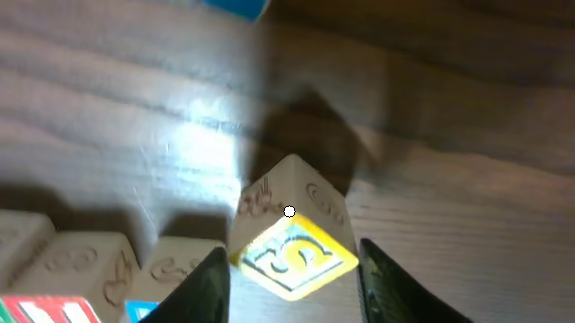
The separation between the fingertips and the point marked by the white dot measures 2.5 centimetres.
